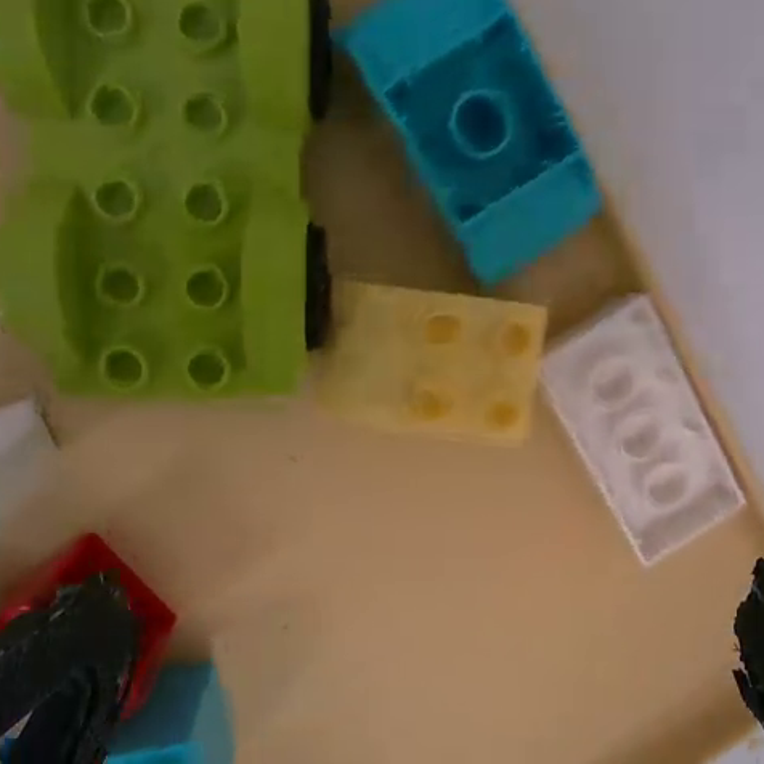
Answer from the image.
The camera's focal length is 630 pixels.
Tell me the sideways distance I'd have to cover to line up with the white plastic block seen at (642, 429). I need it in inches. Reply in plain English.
The off-center distance of the white plastic block seen at (642, 429) from the gripper centerline is 2.1 inches to the right.

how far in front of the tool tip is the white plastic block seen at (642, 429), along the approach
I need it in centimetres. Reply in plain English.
Depth-wise, along the approach, the white plastic block seen at (642, 429) lies in front of the fingers by 6.5 centimetres.

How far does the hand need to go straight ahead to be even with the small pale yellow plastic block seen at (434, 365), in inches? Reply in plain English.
The forward offset of the small pale yellow plastic block seen at (434, 365) from the gripper's fingertips along the tool axis is 2.1 inches.

